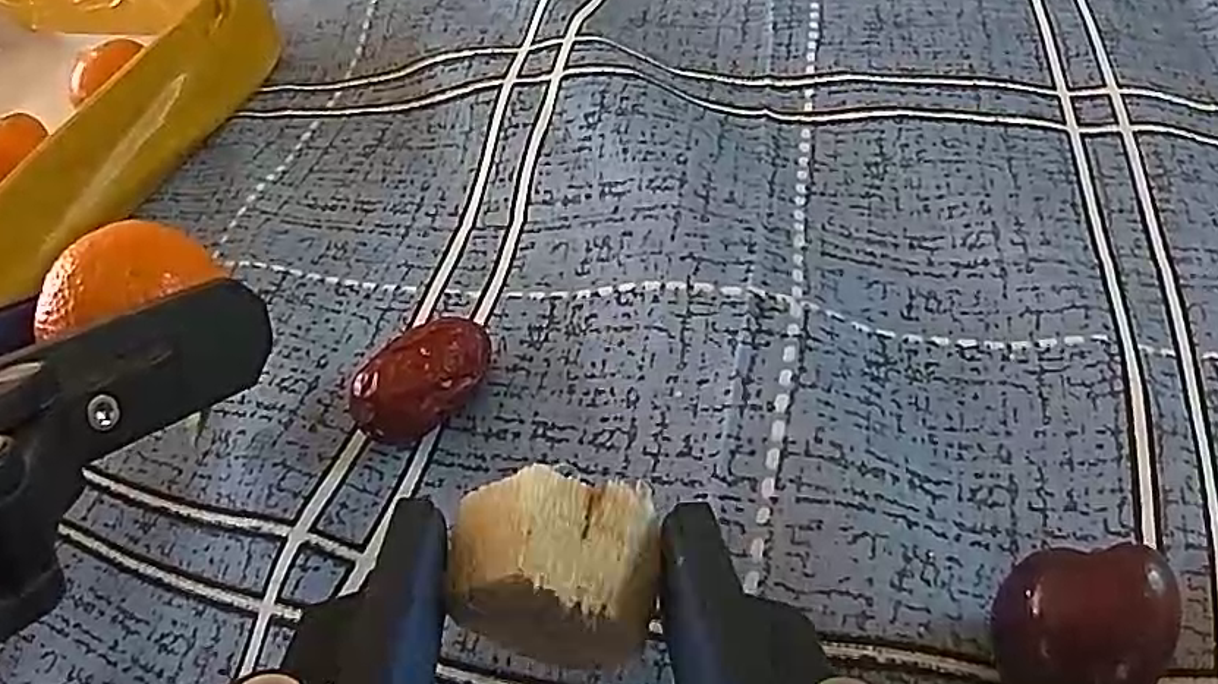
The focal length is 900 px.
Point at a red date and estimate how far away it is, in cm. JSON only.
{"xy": [419, 377], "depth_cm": 17.4}
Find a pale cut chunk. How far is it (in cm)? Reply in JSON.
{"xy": [551, 567], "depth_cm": 10.7}
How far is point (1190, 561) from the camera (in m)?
0.12
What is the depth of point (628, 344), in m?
0.18
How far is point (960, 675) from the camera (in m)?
0.12
